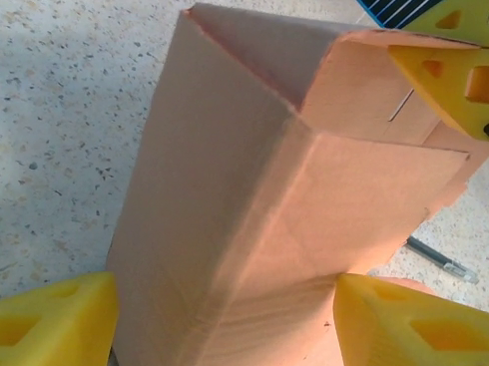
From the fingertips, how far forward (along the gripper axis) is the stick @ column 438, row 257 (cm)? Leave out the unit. 16.2
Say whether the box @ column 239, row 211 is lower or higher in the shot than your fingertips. higher
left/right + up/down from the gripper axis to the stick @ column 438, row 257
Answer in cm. 16.4 right; 13.5 down
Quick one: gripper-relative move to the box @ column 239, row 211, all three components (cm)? 0.2 right; 3.2 up; 1.1 back
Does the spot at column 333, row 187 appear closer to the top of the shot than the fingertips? yes
